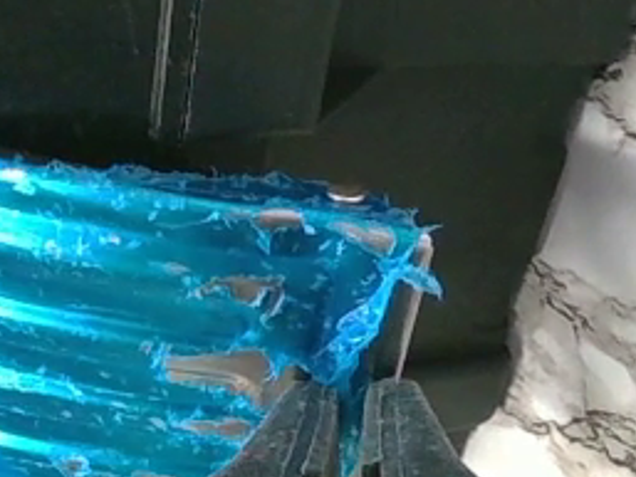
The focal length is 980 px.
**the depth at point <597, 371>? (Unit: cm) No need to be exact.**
Approx. 22 cm

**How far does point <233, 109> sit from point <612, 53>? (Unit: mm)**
Approx. 100 mm

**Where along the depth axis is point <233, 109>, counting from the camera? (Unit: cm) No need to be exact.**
Approx. 14 cm

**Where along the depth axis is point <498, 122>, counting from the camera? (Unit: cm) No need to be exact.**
Approx. 21 cm

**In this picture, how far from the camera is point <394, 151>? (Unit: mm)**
Approx. 200 mm

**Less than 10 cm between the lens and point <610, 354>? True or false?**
False

